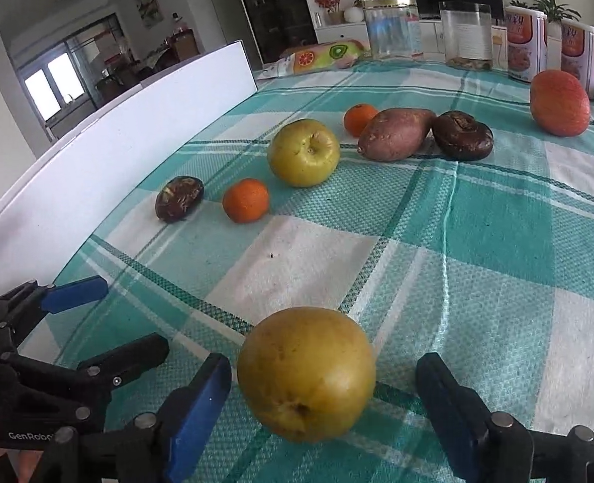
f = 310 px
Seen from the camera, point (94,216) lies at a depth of 0.286 m.
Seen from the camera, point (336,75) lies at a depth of 0.450 m.
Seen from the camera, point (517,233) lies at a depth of 0.143 m.
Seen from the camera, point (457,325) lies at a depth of 0.118 m.
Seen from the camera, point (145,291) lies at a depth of 0.195 m.
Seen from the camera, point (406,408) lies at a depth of 0.099 m.
